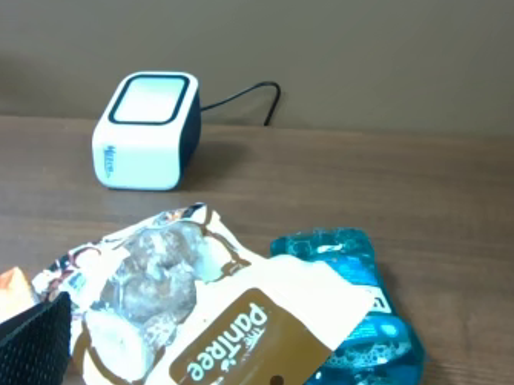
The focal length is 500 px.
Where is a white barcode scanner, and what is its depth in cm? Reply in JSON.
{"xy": [148, 131], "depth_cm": 48.4}
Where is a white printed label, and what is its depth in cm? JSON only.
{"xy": [379, 307], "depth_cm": 30.4}
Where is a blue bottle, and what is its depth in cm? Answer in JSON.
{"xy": [372, 368], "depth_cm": 27.0}
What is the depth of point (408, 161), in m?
0.55
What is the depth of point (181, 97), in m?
0.52
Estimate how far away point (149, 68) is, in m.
0.63
